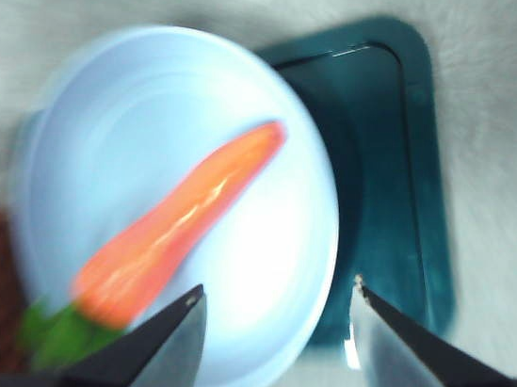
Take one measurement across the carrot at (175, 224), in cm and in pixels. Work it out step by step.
Physical size ≈ 13.8 cm
Edge pixels: (85, 315), (278, 122)
Size in the image = √((278 − 85)² + (315 − 122)²) = 273 px
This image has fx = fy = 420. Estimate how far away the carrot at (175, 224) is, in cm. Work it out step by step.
Depth = focal length × physical size / size in the image = 420 × 13.8 / 273 = 21.2 cm
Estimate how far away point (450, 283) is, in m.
0.186
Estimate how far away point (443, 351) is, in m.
0.090
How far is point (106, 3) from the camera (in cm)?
24.8
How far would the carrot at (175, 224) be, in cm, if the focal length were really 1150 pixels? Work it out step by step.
Depth = focal length × physical size / size in the image = 1150 × 13.8 / 273 = 58.1 cm
